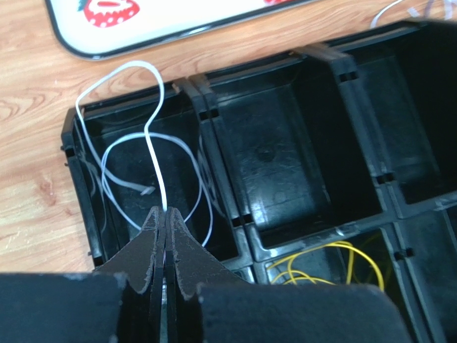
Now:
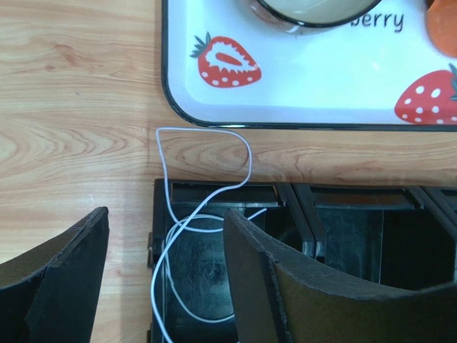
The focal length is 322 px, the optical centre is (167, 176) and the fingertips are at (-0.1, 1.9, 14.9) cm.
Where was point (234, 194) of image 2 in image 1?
[137, 98]
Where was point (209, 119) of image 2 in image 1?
[104, 49]
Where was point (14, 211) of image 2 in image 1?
out of view
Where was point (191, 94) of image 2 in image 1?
[84, 38]
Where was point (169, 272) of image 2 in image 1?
[110, 194]
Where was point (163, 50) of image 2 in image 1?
[50, 12]
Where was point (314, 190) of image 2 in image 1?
[209, 76]
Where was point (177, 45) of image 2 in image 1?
[60, 5]
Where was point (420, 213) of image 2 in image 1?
[307, 62]
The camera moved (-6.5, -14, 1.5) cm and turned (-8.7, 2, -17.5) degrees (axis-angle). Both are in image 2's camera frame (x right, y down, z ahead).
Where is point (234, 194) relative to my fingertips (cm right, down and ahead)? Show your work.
In image 1: (137, 98)
Lens distortion: small
Corrected for the turn = (137, 98) rotated by (8.7, -2, 17.5) degrees = (158, 37)
Parallax in y = 37 - 194 = -157 px
Pixels from centre = 37 - 176 = -139 px
Depth = (focal length * move down - pixels from centre * move ahead) / parallax = (322 * (-14) - (-139) * 1.5) / (-157) = (-4508 - (-208.5)) / (-157) = -4299.5 / (-157) = 27.4 cm
Right of the camera = (x - centre x) * depth / focal length = (234 - 167) * 27.4 / 322 = 5.7 cm
Down from the camera = (y - centre y) * depth / focal length = (194 - 176) * 27.4 / 322 = 1.5 cm
Offset = (right, down, depth) - fingertips = (5.7, 1.5, 27.4) - (-0.1, 1.9, 14.9) = (5.8, -0.4, 12.5) cm
Would closing now pinch that exact spot? no
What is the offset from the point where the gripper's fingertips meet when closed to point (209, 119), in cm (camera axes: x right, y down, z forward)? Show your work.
In image 1: (104, 49)
Lens distortion: small
Corrected for the turn = (104, 49) rotated by (8.7, -2, 17.5) degrees = (139, -28)
Parallax in y = -28 - 119 = -147 px
Pixels from centre = -28 - 176 = -204 px
Depth = (focal length * move down - pixels from centre * move ahead) / parallax = (322 * (-14) - (-204) * 1.5) / (-147) = (-4508 - (-306)) / (-147) = -4202 / (-147) = 28.6 cm
Right of the camera = (x - centre x) * depth / focal length = (209 - 167) * 28.6 / 322 = 3.7 cm
Down from the camera = (y - centre y) * depth / focal length = (119 - 176) * 28.6 / 322 = -5.1 cm
Offset = (right, down, depth) - fingertips = (3.7, -5.1, 28.6) - (-0.1, 1.9, 14.9) = (3.8, -7.0, 13.7) cm
Would closing now pinch that exact spot? no
